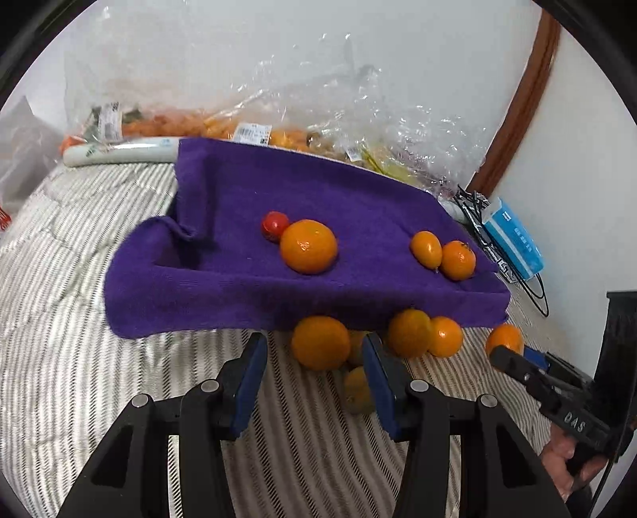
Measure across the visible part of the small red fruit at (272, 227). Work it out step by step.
Actual size ≈ 2.3 cm
Endpoints: (266, 237), (282, 213)
Size in the image = √((282 - 266)² + (237 - 213)²) = 29 px
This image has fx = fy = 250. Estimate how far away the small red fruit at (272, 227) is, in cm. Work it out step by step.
Distance = focal length × actual size / size in the image = 250 × 2.3 / 29 = 19.8 cm
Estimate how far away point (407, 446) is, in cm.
11.7
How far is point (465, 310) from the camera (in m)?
0.19
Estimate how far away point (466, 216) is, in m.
0.38
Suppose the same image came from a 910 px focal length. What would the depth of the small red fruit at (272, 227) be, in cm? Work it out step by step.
Distance = focal length × actual size / size in the image = 910 × 2.3 / 29 = 72.2 cm
